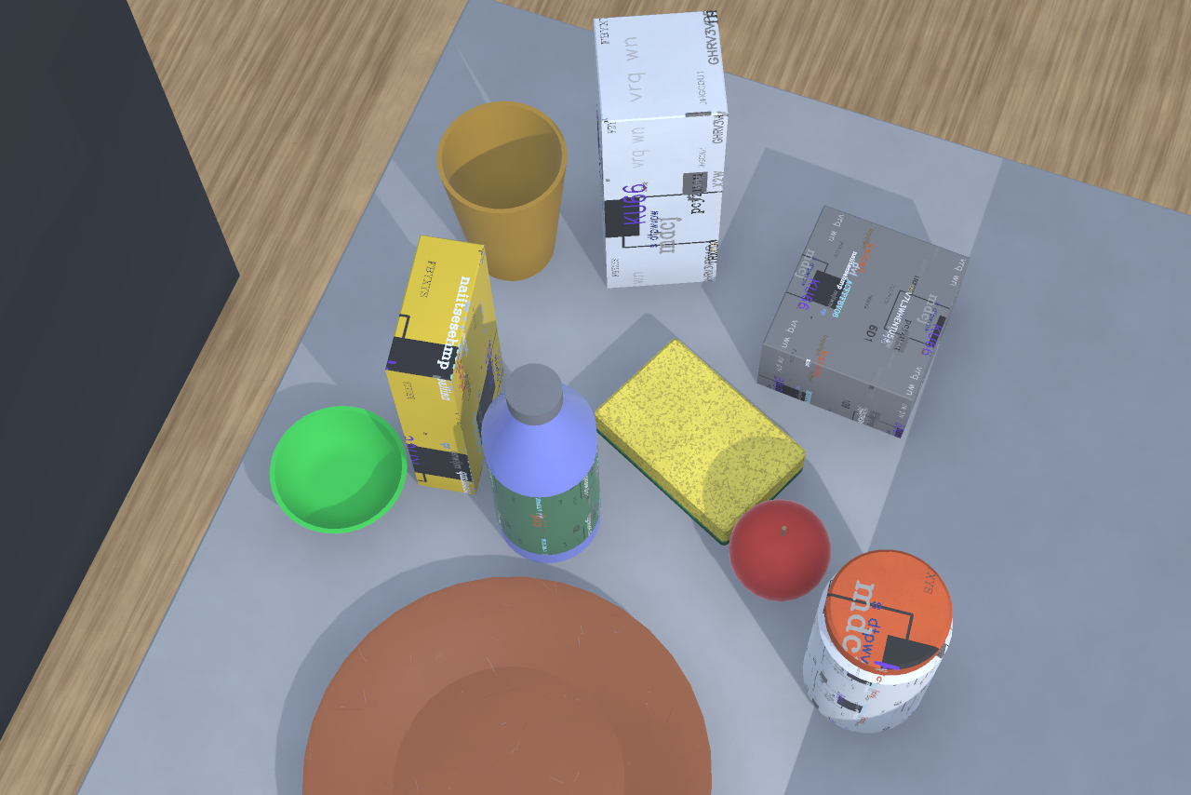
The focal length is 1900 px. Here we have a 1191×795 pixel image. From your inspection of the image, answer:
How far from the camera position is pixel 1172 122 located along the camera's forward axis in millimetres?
2018

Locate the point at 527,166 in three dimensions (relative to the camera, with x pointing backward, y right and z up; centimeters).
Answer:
(-120.0, -4.3, 14.6)

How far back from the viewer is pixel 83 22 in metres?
1.478

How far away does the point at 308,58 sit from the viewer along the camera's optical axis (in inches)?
81.72

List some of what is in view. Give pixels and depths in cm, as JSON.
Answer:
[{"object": "box", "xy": [861, 320], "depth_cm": 114.3}]

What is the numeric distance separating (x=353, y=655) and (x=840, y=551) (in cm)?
29.7

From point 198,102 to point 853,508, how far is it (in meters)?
1.140

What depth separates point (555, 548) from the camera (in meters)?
1.123

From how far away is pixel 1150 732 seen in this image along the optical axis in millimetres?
1096

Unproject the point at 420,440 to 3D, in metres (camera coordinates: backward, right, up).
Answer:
(-1.099, -0.101, -0.025)

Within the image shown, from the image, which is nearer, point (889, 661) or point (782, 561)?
point (889, 661)

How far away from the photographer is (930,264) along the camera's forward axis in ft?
3.797

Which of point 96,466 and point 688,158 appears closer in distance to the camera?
point 688,158

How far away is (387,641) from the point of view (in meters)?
1.108

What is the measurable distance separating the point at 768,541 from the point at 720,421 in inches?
3.68

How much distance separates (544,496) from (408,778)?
0.616 feet

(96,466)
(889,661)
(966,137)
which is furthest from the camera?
(966,137)

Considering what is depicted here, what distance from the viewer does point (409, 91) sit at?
2055 millimetres
